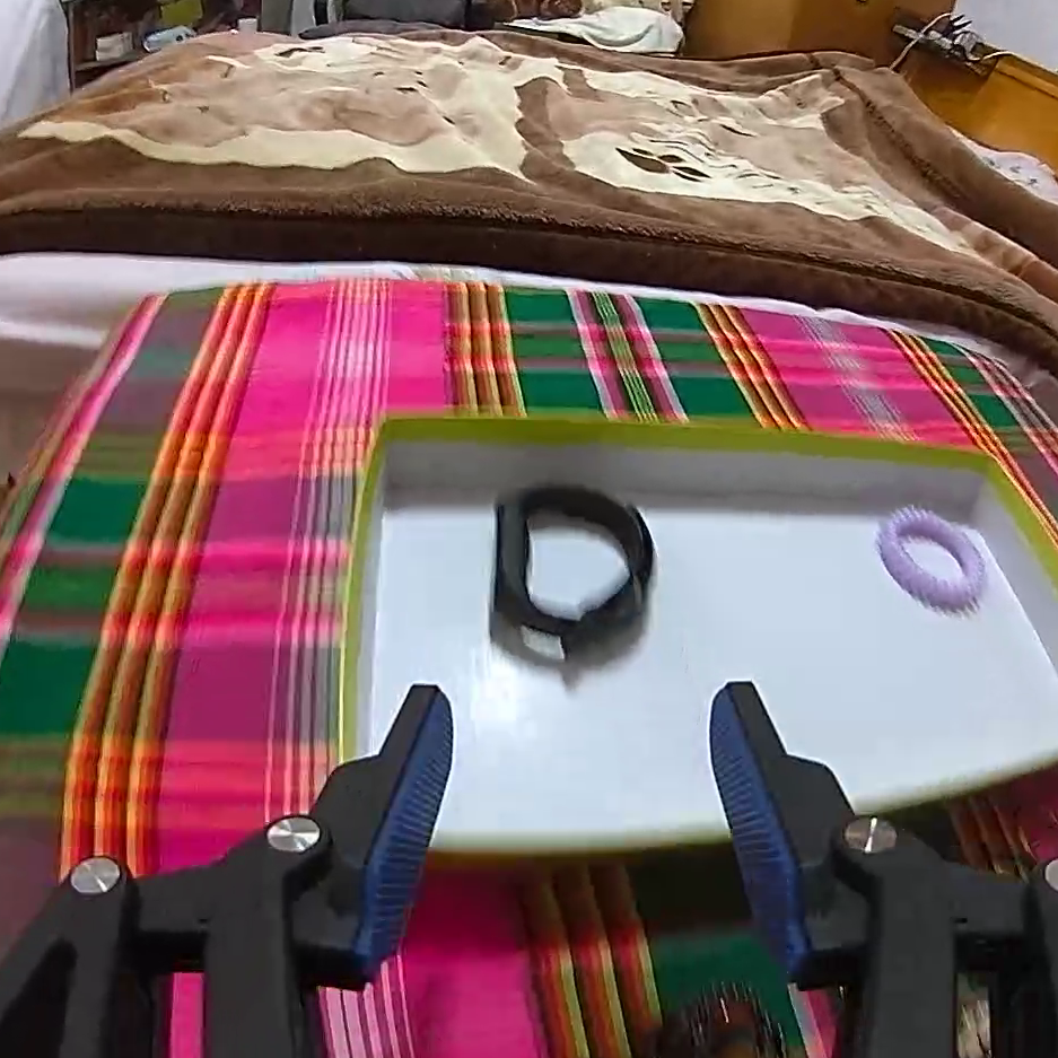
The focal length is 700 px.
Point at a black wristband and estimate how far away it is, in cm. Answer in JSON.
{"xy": [560, 501], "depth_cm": 25.1}
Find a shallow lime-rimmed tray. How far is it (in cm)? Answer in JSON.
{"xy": [772, 588], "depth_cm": 25.0}
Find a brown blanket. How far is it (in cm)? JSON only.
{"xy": [804, 180], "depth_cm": 96.0}
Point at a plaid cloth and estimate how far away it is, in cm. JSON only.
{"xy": [133, 684], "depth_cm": 17.8}
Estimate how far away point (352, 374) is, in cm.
30.0
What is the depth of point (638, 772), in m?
0.19
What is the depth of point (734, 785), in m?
0.10
